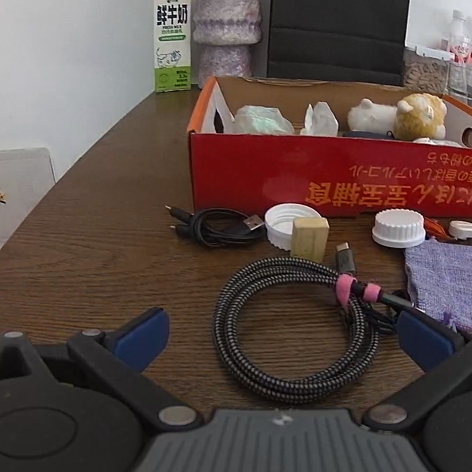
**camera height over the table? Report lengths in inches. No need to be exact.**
around 6 inches

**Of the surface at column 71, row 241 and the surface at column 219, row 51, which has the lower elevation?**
the surface at column 71, row 241

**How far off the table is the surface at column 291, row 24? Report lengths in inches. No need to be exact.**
around 5 inches

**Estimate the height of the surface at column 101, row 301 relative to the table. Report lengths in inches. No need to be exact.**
around 0 inches

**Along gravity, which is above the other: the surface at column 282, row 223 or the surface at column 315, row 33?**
the surface at column 315, row 33

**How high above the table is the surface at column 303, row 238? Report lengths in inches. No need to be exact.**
around 1 inch

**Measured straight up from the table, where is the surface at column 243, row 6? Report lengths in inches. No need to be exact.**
around 7 inches

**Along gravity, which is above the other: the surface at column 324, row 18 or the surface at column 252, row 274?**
the surface at column 324, row 18

